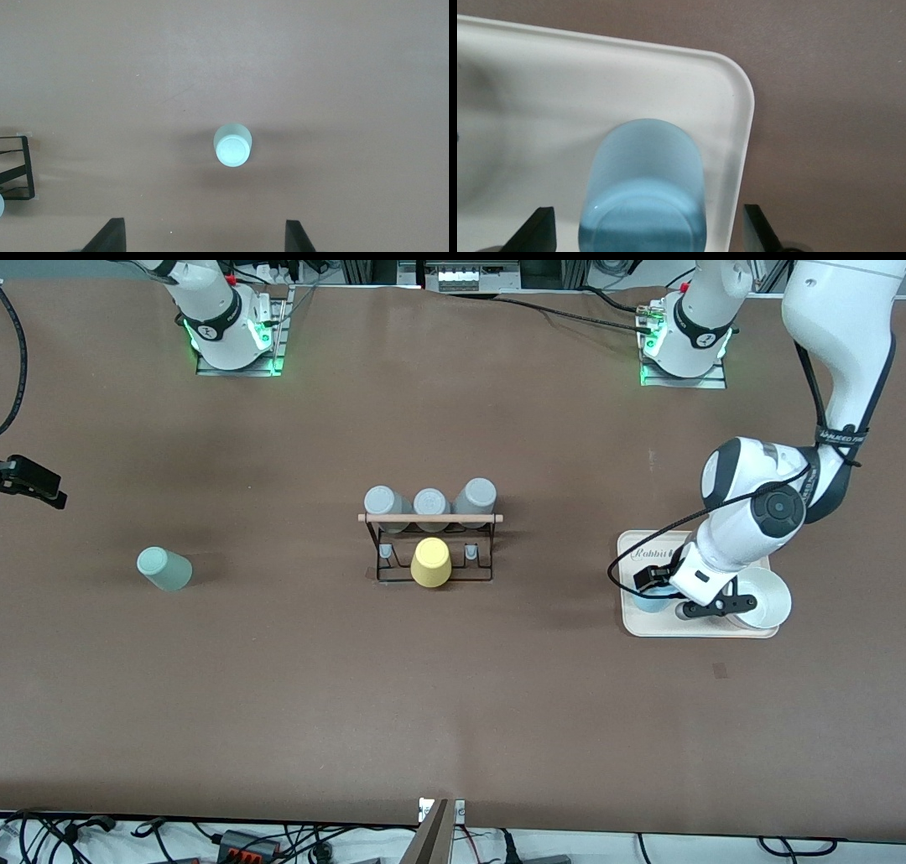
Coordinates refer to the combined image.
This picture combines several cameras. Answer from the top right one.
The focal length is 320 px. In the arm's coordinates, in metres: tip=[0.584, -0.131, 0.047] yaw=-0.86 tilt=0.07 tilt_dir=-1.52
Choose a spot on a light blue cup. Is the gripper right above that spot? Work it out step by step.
Light blue cup: at (644, 206)
Spot straight below the gripper: (650, 211)
Gap right in the picture ≈ -0.002 m
Gap up in the picture ≈ 0.020 m
Picture right, in the arm's axes = (cos(yaw), sin(yaw)) = (cos(-0.86), sin(-0.86)) = (0.652, -0.758)
Picture up, in the arm's axes = (-sin(yaw), cos(yaw)) = (0.758, 0.652)
Move = gap right · picture right + gap up · picture up = -0.002 · (0.652, -0.758) + 0.020 · (0.758, 0.652) = (0.014, 0.015) m
Target = tip + move = (0.584, -0.131) + (0.014, 0.015) = (0.598, -0.116) m
Distance to move = √(0.014² + 0.015²) = 0.021 m
Lined up (within 0.02 m)? 0.021 ≥ 0.02, so no
